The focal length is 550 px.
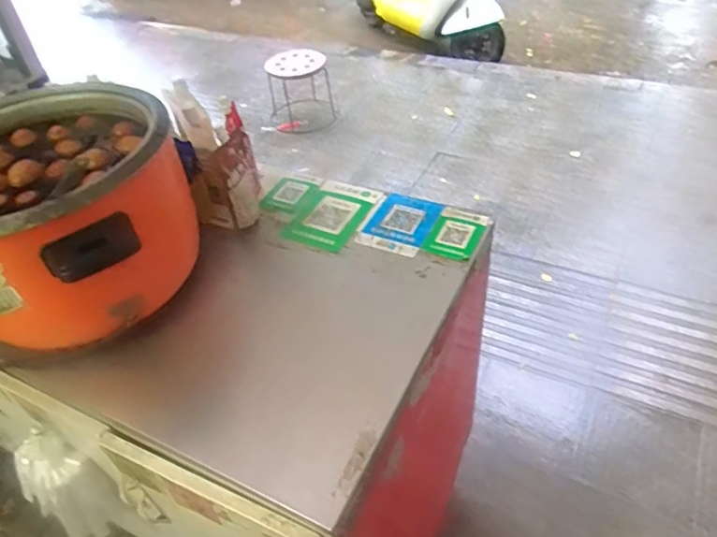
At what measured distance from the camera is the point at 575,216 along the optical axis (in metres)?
2.364

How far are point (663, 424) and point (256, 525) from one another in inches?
55.74

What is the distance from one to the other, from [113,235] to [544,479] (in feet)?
4.187

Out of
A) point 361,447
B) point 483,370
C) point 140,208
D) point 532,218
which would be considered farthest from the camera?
point 532,218

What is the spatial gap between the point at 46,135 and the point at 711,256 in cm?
223.8

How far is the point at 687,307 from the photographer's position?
1.962 meters

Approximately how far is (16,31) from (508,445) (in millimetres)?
1597

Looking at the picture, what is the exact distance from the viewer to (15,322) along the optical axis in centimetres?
82.3

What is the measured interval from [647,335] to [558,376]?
1.256 feet

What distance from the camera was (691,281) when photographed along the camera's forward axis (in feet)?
6.680

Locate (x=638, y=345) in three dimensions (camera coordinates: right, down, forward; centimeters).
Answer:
(94.2, 25.9, 185.2)

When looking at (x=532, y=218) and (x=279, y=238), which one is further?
(x=532, y=218)

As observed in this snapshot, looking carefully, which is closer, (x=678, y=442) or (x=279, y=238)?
(x=279, y=238)

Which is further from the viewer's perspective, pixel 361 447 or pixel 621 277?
pixel 621 277

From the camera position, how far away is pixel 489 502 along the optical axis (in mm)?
1488

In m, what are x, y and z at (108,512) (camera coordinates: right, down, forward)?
(-0.427, 0.415, 0.939)

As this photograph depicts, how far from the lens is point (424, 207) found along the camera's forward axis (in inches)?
39.54

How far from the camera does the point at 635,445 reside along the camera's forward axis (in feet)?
5.226

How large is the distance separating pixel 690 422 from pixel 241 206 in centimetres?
146.8

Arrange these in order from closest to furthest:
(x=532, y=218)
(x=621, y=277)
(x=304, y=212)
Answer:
(x=304, y=212)
(x=621, y=277)
(x=532, y=218)

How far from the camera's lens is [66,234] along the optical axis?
684 mm

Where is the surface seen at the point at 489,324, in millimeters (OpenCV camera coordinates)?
(456, 195, 1926)

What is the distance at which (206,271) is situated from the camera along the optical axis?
0.919 meters
